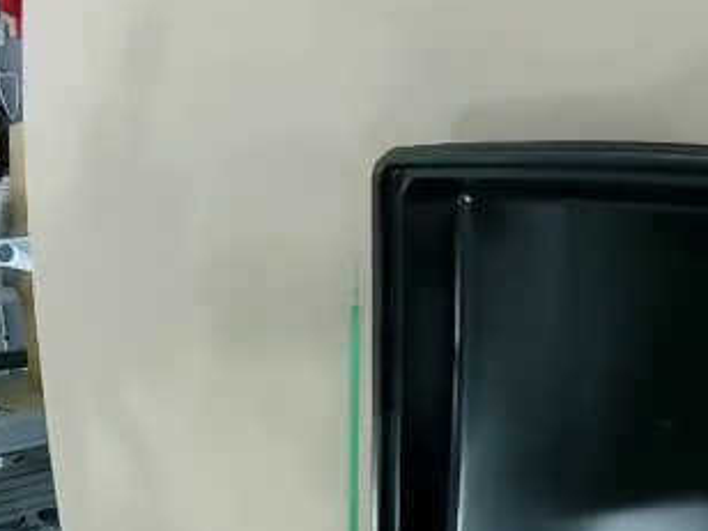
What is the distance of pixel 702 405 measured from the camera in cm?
21.0

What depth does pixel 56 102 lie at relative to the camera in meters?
0.488

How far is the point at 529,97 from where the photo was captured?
24.8 centimetres

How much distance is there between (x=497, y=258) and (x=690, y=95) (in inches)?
3.19

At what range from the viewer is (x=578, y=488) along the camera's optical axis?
0.240 meters

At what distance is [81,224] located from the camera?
0.470 m

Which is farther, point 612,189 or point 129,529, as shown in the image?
point 129,529

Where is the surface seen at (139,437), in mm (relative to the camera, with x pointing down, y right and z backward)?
(94, -120, -438)

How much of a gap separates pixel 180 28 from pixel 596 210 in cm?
23.6

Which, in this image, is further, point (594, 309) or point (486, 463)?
point (486, 463)

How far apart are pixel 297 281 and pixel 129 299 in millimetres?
141

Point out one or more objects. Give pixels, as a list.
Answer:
- BCB [357,414]

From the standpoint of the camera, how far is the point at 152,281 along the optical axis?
414 millimetres

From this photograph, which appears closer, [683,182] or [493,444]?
[683,182]

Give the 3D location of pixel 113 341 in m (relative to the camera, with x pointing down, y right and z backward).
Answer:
(0.041, -0.136, -0.451)

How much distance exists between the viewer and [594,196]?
0.229 meters

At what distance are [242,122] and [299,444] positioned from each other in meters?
0.141

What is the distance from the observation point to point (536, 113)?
0.248 m
